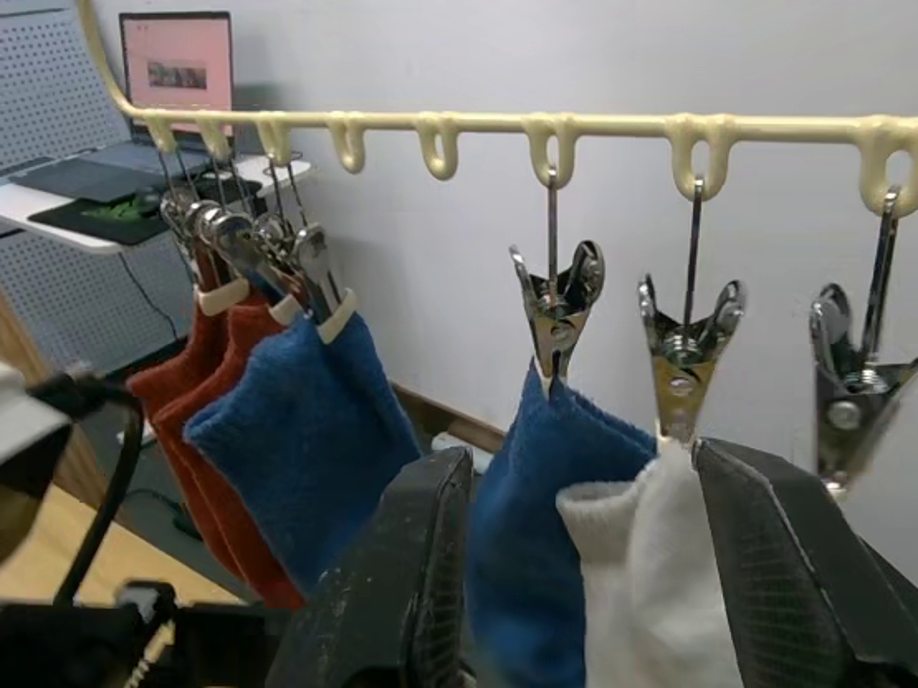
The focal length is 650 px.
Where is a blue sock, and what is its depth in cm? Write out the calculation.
Position in the image: (310, 437)
Edges: (243, 499), (390, 388)
Apparent span = √((390 − 243)² + (499 − 388)²) = 184 px
True span ≈ 7.9 cm
Depth = focal length × true span ÷ apparent span = 650 × 7.9 ÷ 184 = 27.9 cm
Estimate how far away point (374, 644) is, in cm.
6.1
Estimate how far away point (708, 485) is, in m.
0.10
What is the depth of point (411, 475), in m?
0.09
